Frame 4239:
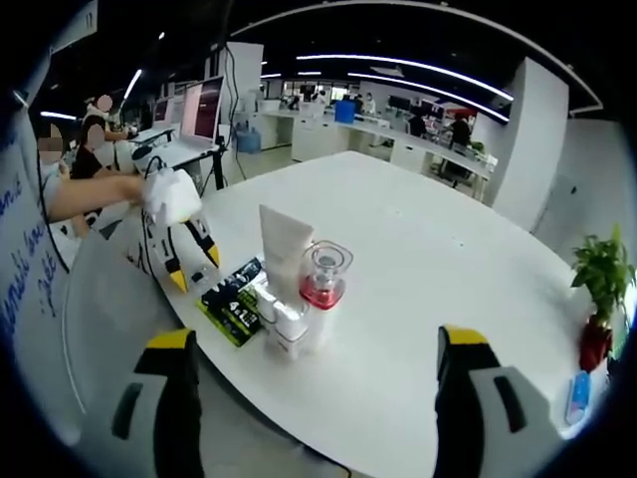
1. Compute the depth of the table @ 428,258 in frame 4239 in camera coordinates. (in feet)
1.4 ft
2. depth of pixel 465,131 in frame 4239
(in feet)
8.8 ft
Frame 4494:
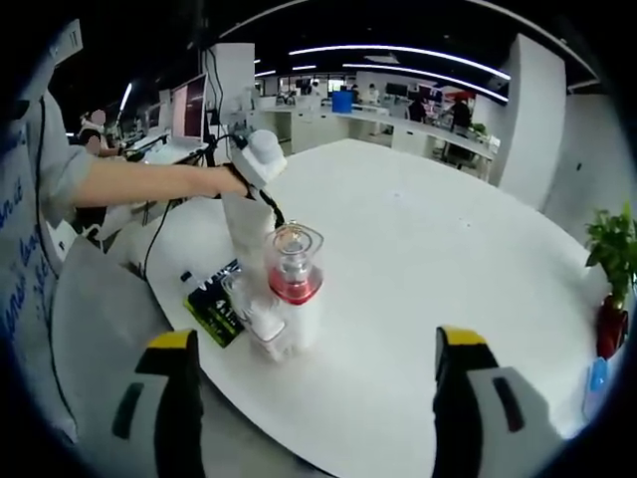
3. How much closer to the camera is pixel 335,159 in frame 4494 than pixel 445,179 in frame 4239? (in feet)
5.9 ft
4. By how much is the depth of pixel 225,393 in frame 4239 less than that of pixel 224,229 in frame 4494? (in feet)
0.8 ft
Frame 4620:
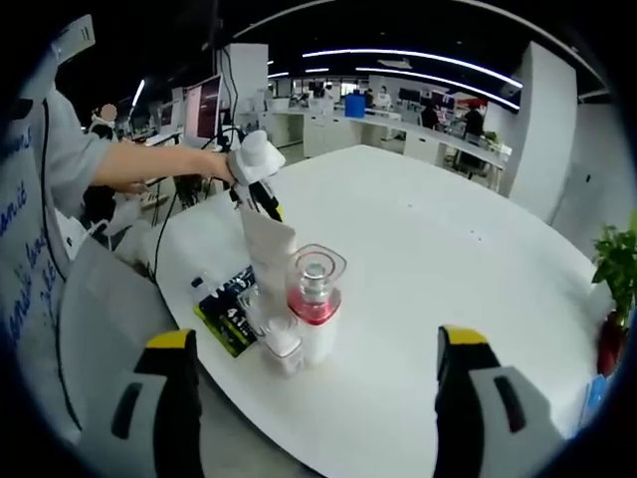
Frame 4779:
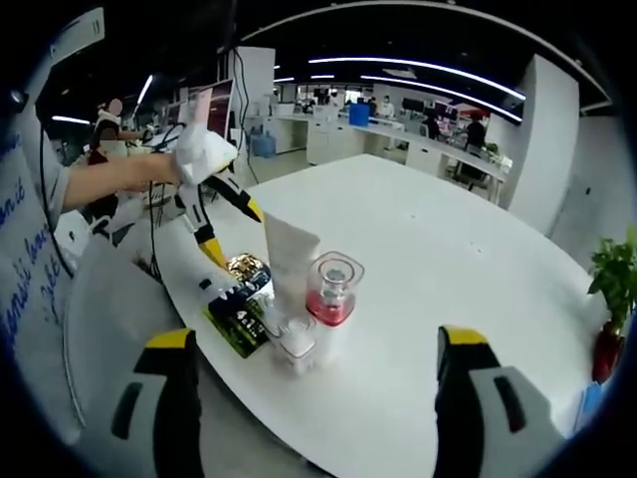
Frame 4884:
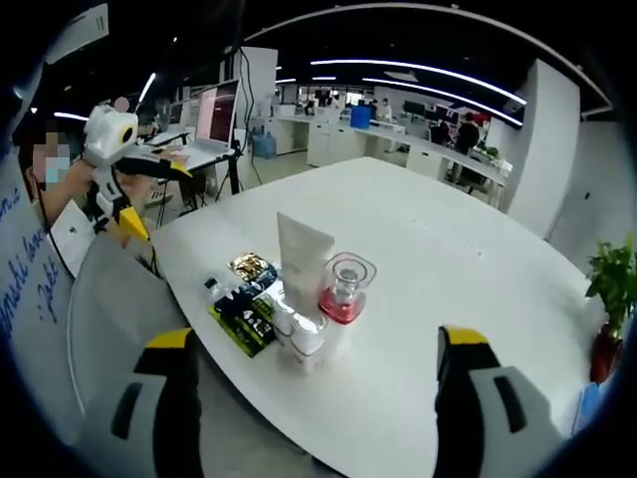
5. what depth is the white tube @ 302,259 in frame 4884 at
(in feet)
0.6 ft
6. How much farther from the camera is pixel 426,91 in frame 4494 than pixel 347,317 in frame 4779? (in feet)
9.8 ft
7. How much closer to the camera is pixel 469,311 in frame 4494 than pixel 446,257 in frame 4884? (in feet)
0.6 ft
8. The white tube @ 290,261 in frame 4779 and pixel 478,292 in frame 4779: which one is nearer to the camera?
The white tube @ 290,261 in frame 4779
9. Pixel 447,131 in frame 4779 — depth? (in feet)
10.2 ft
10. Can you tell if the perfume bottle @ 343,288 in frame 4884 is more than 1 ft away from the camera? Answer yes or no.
No
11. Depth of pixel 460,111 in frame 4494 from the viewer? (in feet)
8.2 ft
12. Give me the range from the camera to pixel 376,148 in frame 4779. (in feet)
9.5 ft
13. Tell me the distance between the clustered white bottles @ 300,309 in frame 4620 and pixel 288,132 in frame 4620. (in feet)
12.5 ft
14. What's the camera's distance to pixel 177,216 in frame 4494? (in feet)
1.5 ft
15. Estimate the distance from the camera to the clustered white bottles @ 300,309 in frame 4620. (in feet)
0.5 ft
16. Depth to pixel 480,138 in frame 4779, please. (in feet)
8.3 ft
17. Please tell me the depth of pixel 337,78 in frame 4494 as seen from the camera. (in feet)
14.5 ft
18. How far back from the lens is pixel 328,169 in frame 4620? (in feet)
2.4 ft
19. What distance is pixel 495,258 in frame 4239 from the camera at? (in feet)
1.5 ft
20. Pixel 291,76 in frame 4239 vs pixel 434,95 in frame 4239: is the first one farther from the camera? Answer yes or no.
Yes
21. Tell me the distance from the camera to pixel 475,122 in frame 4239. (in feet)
11.5 ft
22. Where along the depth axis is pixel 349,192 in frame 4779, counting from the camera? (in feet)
2.2 ft
